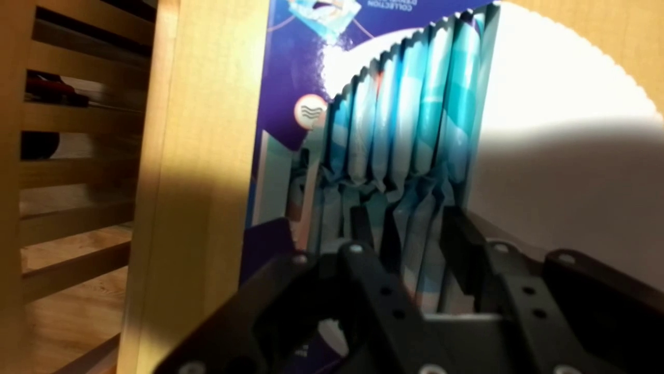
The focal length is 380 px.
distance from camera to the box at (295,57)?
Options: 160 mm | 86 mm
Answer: 160 mm
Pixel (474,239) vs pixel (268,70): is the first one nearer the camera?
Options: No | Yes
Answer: Yes
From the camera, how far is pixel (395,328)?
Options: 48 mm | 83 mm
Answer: 83 mm
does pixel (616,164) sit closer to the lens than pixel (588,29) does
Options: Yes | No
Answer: Yes
